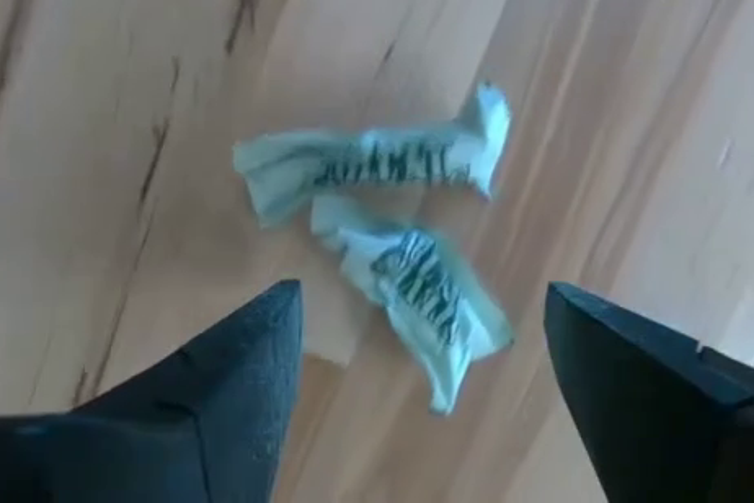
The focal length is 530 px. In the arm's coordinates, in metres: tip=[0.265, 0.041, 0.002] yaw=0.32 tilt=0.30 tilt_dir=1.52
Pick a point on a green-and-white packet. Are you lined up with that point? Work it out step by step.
Green-and-white packet: at (402, 265)
Spot straight below the gripper: (423, 288)
Gap right in the picture ~ -0.005 m
Gap up in the picture ~ 0.006 m
Picture right, in the arm's axes = (cos(yaw), sin(yaw)) = (cos(0.32), sin(0.32)) = (0.949, 0.315)
Picture up, in the arm's axes = (-sin(yaw), cos(yaw)) = (-0.315, 0.949)
Move = gap right * picture right + gap up * picture up = -0.005 * (0.949, 0.315) + 0.006 * (-0.315, 0.949) = (-0.007, 0.004) m
Goal = tip + move = (0.265, 0.041) + (-0.007, 0.004) = (0.258, 0.045) m
Distance to move = sqrt((-0.007)**2 + 0.004**2) = 0.008 m
Lined up (within 0.02 m)? 0.008 < 0.02, so yes
